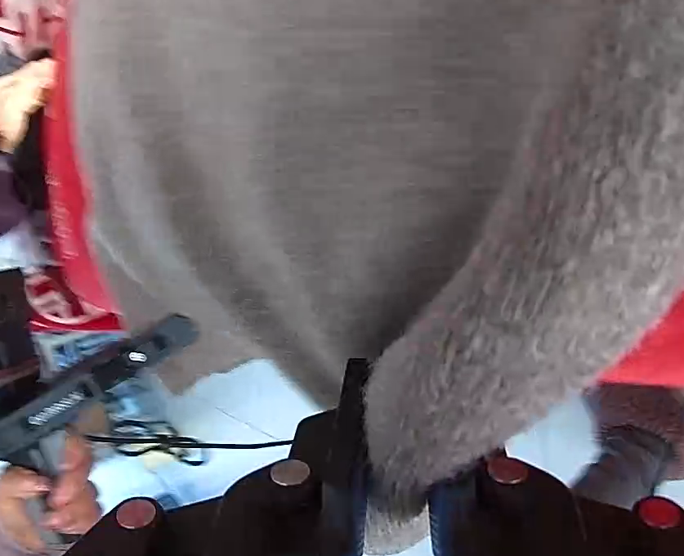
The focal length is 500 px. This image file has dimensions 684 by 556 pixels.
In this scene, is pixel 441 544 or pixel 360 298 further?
pixel 360 298

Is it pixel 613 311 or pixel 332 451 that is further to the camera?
pixel 332 451

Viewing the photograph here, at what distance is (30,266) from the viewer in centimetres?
95.0

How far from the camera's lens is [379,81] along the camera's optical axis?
0.091 meters

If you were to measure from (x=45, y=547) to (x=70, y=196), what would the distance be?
1.768ft

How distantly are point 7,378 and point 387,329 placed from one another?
0.754ft

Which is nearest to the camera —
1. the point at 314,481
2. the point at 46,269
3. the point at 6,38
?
the point at 314,481

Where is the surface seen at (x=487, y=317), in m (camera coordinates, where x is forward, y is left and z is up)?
(0.074, -0.022, -0.006)

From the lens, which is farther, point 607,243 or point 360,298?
point 360,298

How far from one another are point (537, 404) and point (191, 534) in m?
0.061

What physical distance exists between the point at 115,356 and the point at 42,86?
82.6 centimetres

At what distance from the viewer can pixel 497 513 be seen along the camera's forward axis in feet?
0.241

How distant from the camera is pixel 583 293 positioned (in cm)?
6.5

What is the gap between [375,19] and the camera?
86 mm

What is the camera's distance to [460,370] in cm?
7.8

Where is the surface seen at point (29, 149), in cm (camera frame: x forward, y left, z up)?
(82.5, 62.2, 23.9)

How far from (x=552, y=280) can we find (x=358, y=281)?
0.056 meters

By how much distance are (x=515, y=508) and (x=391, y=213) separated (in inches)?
2.38

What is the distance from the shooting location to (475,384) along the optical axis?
7.7 cm

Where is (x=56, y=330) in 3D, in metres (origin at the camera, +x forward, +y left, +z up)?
(1.140, 0.738, -0.143)

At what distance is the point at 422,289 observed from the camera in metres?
0.107

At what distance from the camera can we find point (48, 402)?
0.768 ft

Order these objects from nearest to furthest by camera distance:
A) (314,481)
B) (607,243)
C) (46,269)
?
(607,243) → (314,481) → (46,269)
